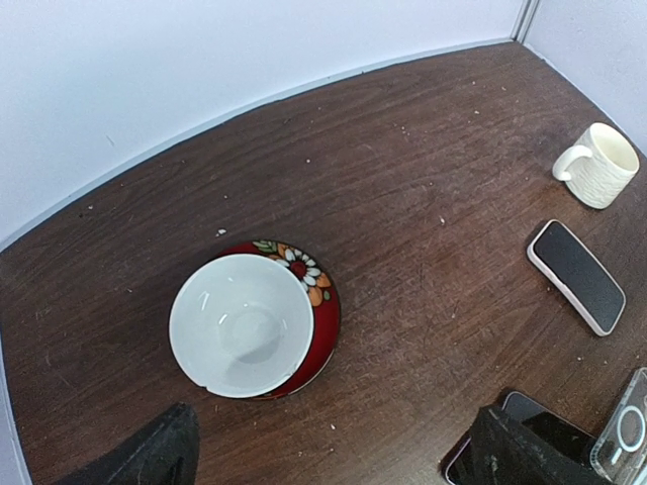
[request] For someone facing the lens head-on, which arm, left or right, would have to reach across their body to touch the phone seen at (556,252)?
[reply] Right
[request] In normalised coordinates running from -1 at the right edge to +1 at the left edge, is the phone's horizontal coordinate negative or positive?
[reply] Negative
